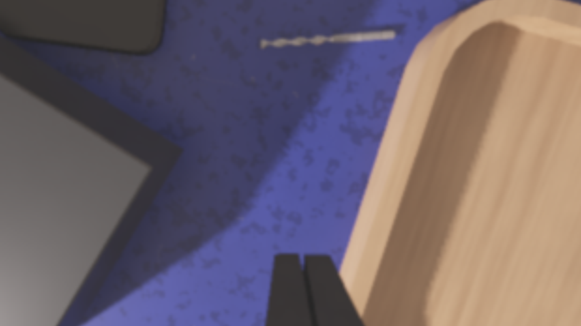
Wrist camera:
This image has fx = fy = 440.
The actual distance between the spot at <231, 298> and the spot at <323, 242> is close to fifty millimetres.
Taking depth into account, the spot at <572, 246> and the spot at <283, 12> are one hundred sixty millimetres apart.
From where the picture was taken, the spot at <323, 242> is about two hundred one millimetres away.
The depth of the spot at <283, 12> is one hundred eighty-four millimetres.
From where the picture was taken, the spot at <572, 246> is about two hundred millimetres away.
